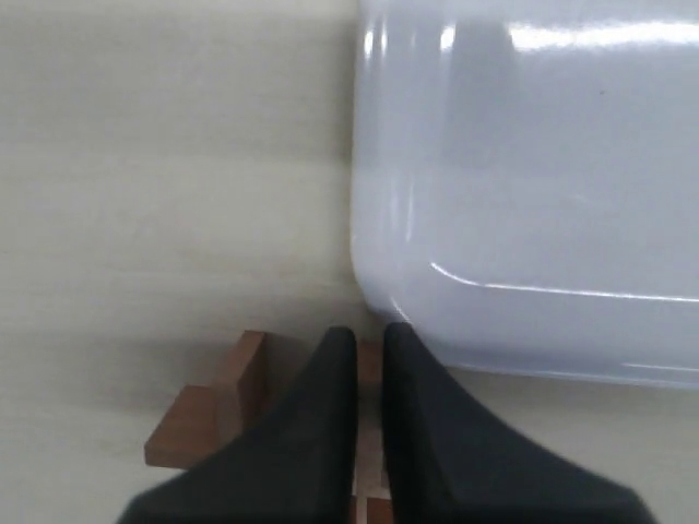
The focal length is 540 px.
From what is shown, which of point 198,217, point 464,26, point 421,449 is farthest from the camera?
point 198,217

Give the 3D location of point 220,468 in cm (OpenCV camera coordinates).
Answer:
(-1.5, 2.7, 6.4)

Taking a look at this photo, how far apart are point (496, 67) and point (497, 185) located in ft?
0.08

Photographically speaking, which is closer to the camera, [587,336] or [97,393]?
[587,336]

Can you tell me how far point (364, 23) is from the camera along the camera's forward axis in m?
0.12

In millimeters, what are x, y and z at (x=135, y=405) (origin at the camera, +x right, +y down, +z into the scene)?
(-60, 46, 153)

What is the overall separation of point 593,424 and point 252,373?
0.09 metres

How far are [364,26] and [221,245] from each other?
0.06 metres

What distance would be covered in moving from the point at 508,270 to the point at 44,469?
147 millimetres

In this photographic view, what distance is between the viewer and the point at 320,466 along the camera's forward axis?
0.209ft

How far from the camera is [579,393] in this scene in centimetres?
14.0

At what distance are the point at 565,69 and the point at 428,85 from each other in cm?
2.9

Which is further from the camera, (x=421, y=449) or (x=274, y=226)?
(x=274, y=226)

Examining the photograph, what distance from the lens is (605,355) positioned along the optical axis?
0.425 ft

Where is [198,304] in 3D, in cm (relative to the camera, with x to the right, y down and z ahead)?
(-4.0, 1.7, 14.2)

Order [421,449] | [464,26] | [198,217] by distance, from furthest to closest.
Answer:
[198,217]
[464,26]
[421,449]

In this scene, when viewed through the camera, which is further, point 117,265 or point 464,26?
point 117,265

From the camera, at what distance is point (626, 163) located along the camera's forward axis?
0.12 metres

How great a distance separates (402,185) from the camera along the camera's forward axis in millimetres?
126

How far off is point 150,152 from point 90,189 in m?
0.02

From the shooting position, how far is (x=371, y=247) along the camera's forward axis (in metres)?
0.13

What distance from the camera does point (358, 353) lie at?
5.32 inches

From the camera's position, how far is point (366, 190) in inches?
4.96
